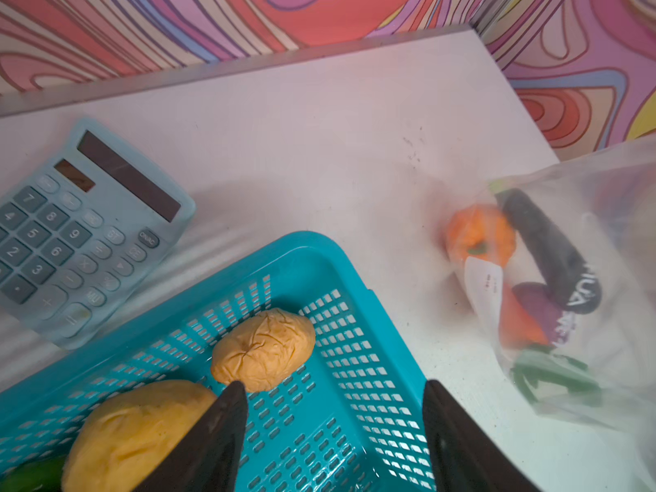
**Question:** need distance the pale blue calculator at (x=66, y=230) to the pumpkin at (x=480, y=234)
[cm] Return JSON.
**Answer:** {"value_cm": 38.8}

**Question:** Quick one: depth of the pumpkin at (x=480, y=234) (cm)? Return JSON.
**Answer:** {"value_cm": 30.0}

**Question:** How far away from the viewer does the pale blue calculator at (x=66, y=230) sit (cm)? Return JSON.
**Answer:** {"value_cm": 22.8}

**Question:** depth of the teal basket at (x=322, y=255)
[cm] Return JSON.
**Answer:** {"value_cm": 19.8}

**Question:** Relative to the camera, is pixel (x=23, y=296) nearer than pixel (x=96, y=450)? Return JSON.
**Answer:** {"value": false}

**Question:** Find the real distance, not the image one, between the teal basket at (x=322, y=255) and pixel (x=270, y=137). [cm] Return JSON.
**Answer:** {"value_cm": 19.7}

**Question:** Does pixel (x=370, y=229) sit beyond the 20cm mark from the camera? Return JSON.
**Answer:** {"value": true}

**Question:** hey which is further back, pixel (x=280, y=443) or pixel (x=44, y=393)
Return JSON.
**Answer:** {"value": "pixel (x=280, y=443)"}

